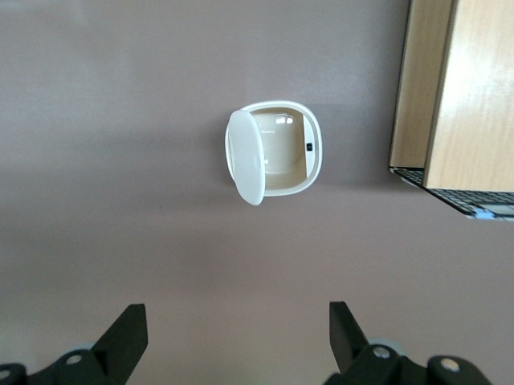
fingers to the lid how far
~284 mm
